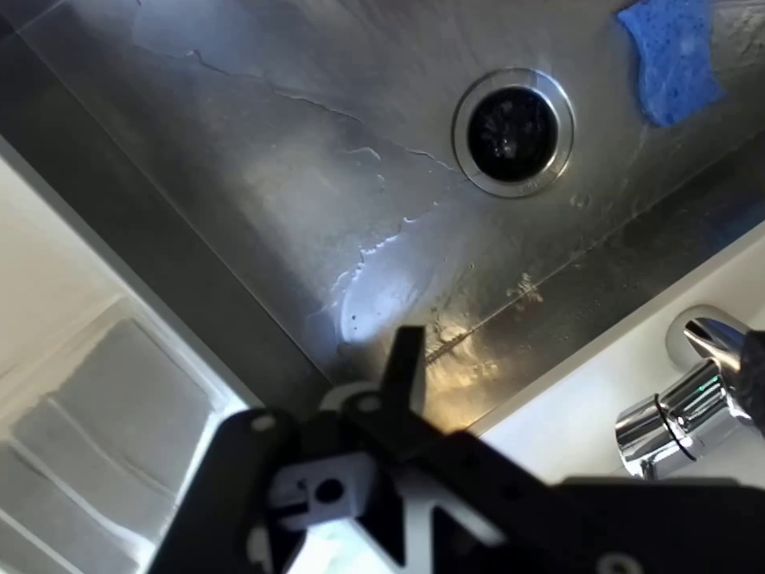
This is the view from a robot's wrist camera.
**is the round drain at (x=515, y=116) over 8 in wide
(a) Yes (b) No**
b

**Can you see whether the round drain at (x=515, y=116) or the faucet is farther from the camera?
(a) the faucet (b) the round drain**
b

